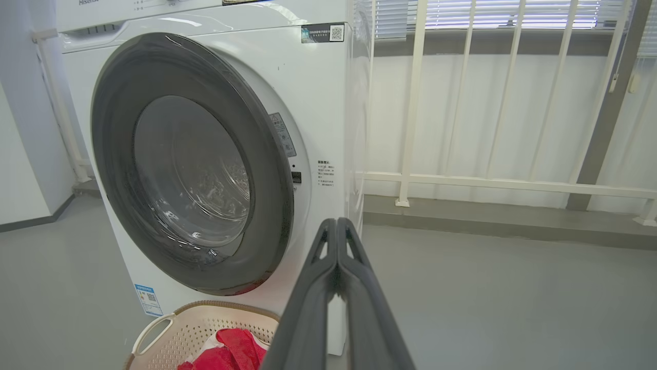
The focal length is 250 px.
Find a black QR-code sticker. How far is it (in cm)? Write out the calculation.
Location: (323, 33)
Edges: (301, 34), (343, 32)
Size in the image = √((343 - 301)² + (34 - 32)²) = 42 px
Physical size ≈ 6.6 cm
Distance from the camera = focal length · physical size / size in the image = 250 · 6.6 / 42 = 39.3 cm
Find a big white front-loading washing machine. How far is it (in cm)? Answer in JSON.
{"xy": [320, 103], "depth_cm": 41.6}
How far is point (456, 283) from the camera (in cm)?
90.6
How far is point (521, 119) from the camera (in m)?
1.201
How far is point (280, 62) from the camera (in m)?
0.409
